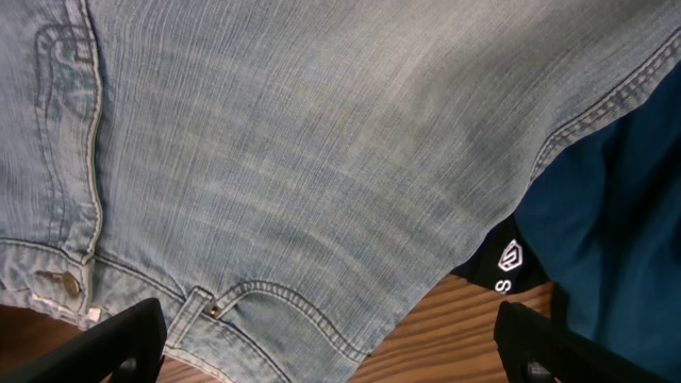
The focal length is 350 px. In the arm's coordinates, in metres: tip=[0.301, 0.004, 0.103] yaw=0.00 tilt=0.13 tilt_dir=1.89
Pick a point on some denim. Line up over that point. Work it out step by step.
Denim: at (272, 154)
Going straight down, the gripper lands at: (346, 190)
Offset right in the image ~ -0.043 m
Offset up in the image ~ 0.021 m
Image right, in the arm's axes = (cos(yaw), sin(yaw)) = (cos(0.00), sin(0.00)) = (1.000, 0.000)
Image up, in the arm's axes = (-sin(yaw), cos(yaw)) = (0.000, 1.000)
Move = offset right * image right + offset up * image up = -0.043 * (1.000, 0.000) + 0.021 * (0.000, 1.000) = (-0.043, 0.021) m
New position = tip + move = (0.301, 0.004) + (-0.043, 0.021) = (0.258, 0.025) m
Distance to move = sqrt((-0.043)**2 + 0.021**2) = 0.048 m
Lined up before the move (within 0.02 m)? 0.048 >= 0.02, so no
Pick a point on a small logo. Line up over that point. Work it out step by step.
Small logo: at (512, 256)
Going straight down, the gripper lands at: (346, 190)
Offset right in the image ~ 0.097 m
Offset up in the image ~ -0.034 m
Image right, in the arm's axes = (cos(yaw), sin(yaw)) = (cos(0.00), sin(0.00)) = (1.000, 0.000)
Image up, in the arm's axes = (-sin(yaw), cos(yaw)) = (0.000, 1.000)
Move = offset right * image right + offset up * image up = 0.097 * (1.000, 0.000) + (-0.034) * (0.000, 1.000) = (0.097, -0.034) m
New position = tip + move = (0.301, 0.004) + (0.097, -0.034) = (0.398, -0.030) m
Distance to move = sqrt(0.097**2 + (-0.034)**2) = 0.103 m
Lined up before the move (within 0.02 m)? 0.103 >= 0.02, so no
